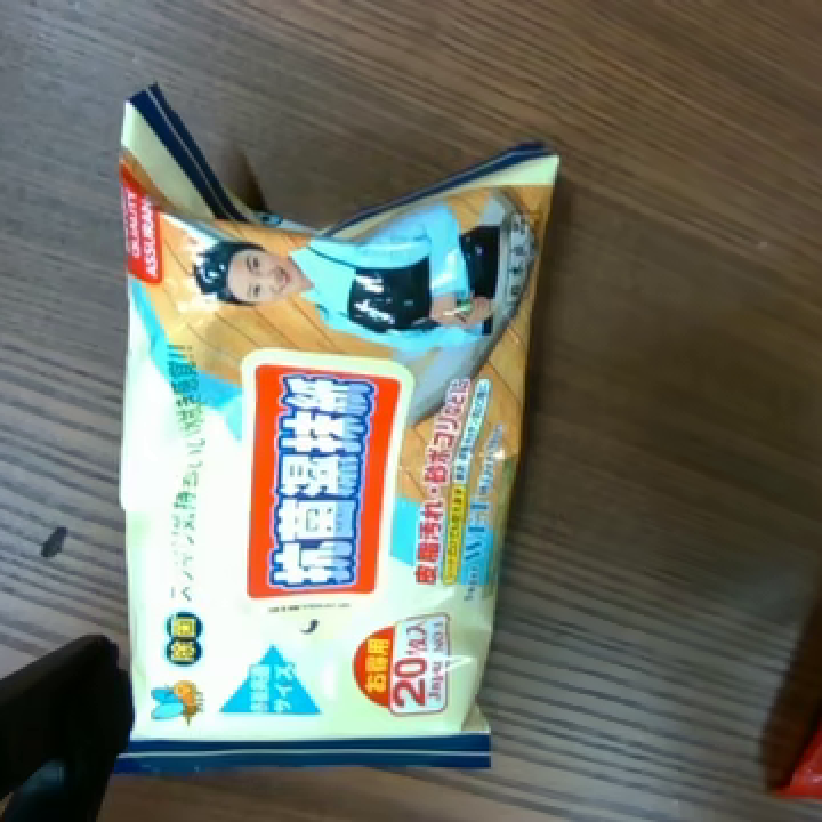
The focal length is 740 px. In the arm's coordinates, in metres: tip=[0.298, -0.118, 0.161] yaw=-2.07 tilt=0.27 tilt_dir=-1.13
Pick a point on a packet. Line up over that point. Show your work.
Packet: pixel (327, 343)
Where the gripper would land: (420, 412)
Offset right in the image ≈ -0.026 m
Offset up in the image ≈ 0.025 m
Image right, in the arm's axes = (cos(yaw), sin(yaw)) = (cos(-2.07), sin(-2.07)) = (-0.479, -0.878)
Image up, in the arm's axes = (-sin(yaw), cos(yaw)) = (0.878, -0.479)
Move = offset right × image right + offset up × image up = -0.026 × (-0.479, -0.878) + 0.025 × (0.878, -0.479) = (0.034, 0.011) m
New position = tip + move = (0.298, -0.118) + (0.034, 0.011) = (0.332, -0.107) m
Length of the move = √(0.034² + 0.011²) = 0.036 m
Already lined up (within 0.02 m)? 0.036 ≥ 0.02, so no
